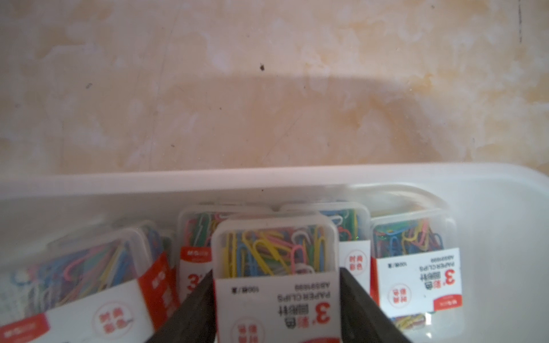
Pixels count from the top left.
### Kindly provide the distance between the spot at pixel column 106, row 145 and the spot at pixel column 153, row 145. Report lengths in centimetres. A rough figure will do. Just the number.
3

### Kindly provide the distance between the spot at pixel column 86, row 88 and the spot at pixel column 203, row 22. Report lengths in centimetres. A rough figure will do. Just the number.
8

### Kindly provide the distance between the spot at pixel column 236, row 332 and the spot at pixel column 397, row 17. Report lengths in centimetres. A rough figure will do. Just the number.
19

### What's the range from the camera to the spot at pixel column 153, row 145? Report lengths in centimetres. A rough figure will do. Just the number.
12

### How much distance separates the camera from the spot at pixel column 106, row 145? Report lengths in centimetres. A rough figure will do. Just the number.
12

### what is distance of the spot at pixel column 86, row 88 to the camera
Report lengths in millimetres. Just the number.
115

